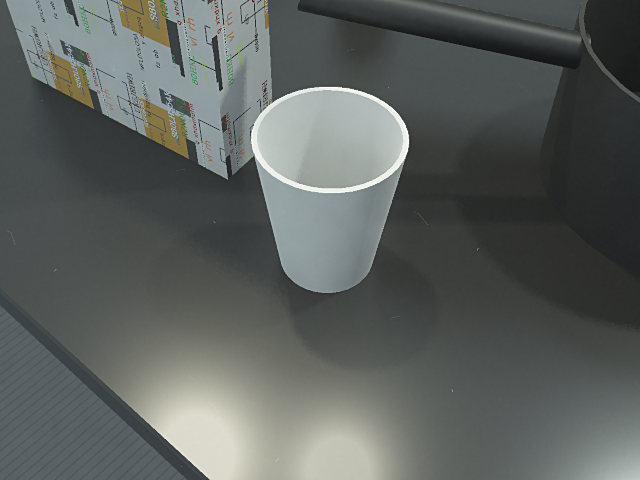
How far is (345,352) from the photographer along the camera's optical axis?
43.0cm

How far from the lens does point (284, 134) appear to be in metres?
0.433

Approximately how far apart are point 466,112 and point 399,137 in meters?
0.181

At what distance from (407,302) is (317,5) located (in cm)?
18.2

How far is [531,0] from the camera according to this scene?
2.202ft

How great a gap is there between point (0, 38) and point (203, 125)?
9.78 inches

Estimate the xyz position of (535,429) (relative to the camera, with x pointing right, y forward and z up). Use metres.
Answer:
(0.116, 0.401, -0.102)

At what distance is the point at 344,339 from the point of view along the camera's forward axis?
436 millimetres

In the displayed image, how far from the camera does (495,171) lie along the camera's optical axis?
528 millimetres

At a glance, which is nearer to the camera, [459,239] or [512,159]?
[459,239]

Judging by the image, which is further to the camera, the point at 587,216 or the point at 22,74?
the point at 22,74

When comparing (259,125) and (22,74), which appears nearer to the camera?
(259,125)

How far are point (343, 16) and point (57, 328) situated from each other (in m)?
0.246

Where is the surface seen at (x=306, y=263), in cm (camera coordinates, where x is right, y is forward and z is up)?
(-0.8, 43.3, -1.4)

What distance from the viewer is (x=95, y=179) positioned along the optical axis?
519 millimetres

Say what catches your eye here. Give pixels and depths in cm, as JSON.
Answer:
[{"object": "cup", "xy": [328, 157], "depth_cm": 45.7}]

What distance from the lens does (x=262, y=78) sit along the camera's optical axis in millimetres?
498

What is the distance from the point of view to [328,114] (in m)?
0.436
